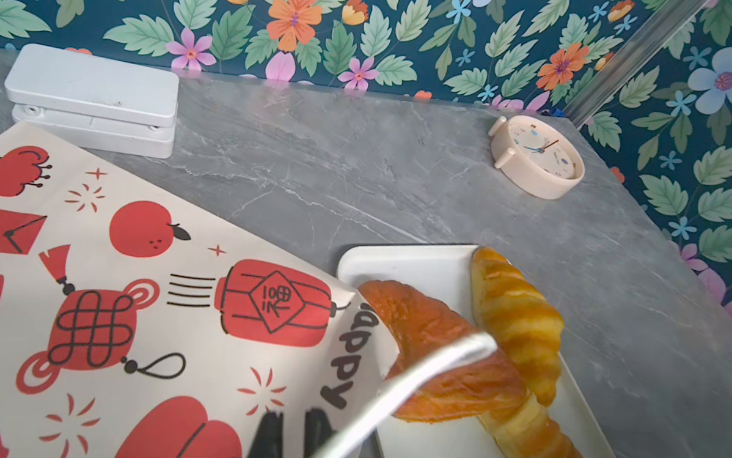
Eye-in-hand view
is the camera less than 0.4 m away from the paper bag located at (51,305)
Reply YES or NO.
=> YES
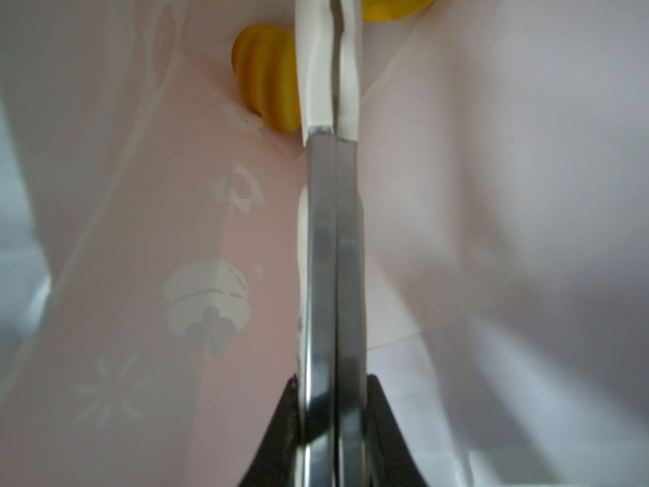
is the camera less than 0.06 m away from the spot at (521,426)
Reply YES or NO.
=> NO
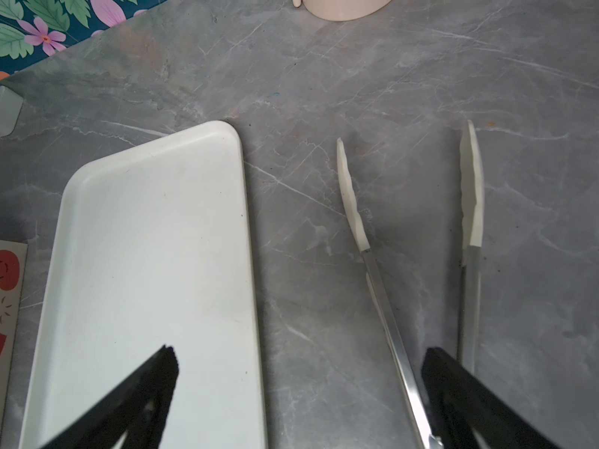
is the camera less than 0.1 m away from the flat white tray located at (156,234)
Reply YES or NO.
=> NO
